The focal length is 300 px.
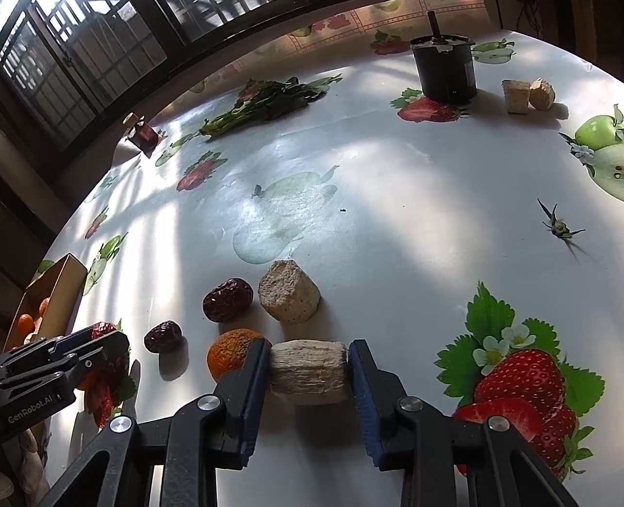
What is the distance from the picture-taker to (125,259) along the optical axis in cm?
27.8

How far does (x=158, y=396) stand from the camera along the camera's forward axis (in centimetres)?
15.1

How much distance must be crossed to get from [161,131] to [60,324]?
0.523 meters

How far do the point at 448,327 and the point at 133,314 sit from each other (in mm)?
229

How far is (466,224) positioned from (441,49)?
176mm

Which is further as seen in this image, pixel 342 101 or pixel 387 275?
pixel 342 101

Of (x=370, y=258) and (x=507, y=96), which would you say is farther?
(x=507, y=96)

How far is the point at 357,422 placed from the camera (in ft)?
0.352

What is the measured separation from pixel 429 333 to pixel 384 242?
0.059 meters

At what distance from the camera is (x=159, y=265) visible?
0.237 m

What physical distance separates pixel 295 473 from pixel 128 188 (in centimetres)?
51.0

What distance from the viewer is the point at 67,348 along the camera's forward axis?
0.162m

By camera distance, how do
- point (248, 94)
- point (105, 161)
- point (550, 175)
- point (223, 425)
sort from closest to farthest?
point (223, 425), point (550, 175), point (248, 94), point (105, 161)

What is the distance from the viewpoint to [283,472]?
0.336 feet

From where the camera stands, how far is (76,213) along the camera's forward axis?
0.495m

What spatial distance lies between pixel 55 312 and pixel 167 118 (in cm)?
53.3

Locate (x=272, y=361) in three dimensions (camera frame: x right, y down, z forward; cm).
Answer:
(-1.5, 4.0, 10.6)

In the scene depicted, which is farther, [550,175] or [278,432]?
[550,175]

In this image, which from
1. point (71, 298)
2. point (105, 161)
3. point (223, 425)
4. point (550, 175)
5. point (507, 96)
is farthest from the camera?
point (105, 161)

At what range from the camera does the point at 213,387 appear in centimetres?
14.3

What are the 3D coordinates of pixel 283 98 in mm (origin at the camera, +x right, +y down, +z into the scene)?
(-34, -193, 333)

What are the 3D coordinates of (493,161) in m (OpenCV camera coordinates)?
(0.123, -0.064, 0.168)

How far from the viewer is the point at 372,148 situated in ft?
0.737
